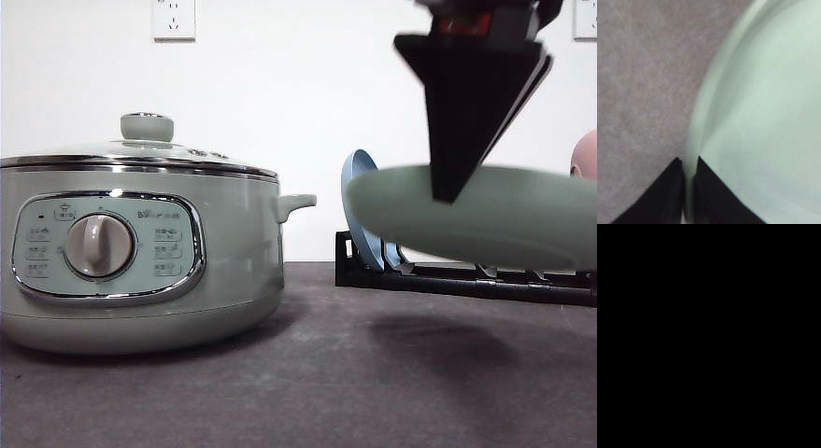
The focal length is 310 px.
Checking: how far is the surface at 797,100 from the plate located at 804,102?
roughly 0.5 centimetres
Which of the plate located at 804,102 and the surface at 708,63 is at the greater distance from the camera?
the surface at 708,63
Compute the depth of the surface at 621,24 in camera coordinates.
roughly 24.4 centimetres
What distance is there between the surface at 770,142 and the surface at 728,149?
roughly 2.4 centimetres
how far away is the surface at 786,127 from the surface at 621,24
roughly 16.0 centimetres
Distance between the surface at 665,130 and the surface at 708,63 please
roughly 6.8 centimetres
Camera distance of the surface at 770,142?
roughly 15.6 centimetres
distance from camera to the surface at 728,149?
roughly 14.6 centimetres
